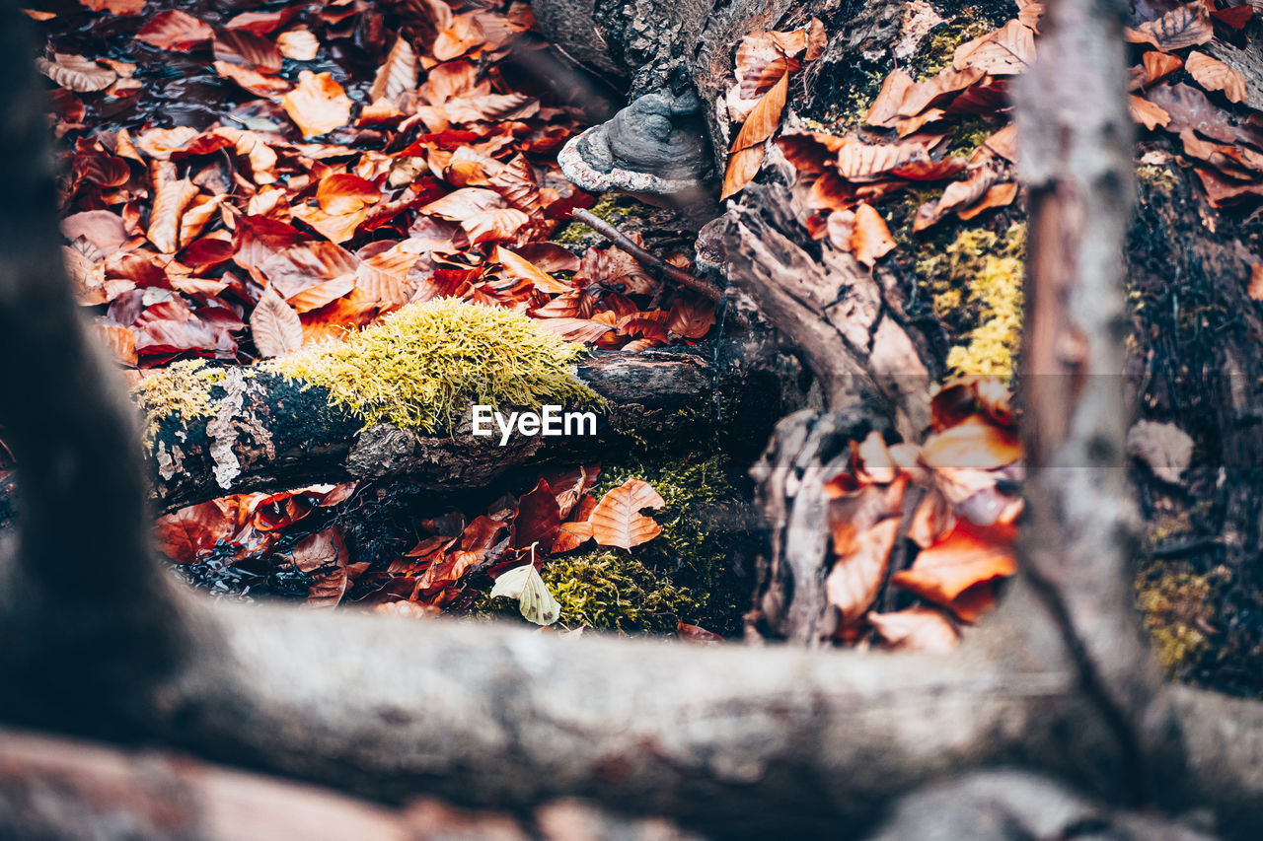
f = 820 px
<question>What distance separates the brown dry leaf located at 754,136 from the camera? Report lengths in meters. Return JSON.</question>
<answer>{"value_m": 0.596}</answer>
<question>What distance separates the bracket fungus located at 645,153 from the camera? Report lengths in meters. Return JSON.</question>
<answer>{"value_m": 0.709}</answer>
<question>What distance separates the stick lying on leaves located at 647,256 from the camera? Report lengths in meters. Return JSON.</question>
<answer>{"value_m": 0.696}</answer>
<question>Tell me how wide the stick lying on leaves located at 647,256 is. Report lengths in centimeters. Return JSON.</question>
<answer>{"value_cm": 1.1}</answer>
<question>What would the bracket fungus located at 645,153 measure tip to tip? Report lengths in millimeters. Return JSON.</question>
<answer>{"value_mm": 133}</answer>
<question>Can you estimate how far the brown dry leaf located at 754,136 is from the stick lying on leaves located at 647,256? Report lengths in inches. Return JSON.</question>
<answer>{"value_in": 5.6}</answer>
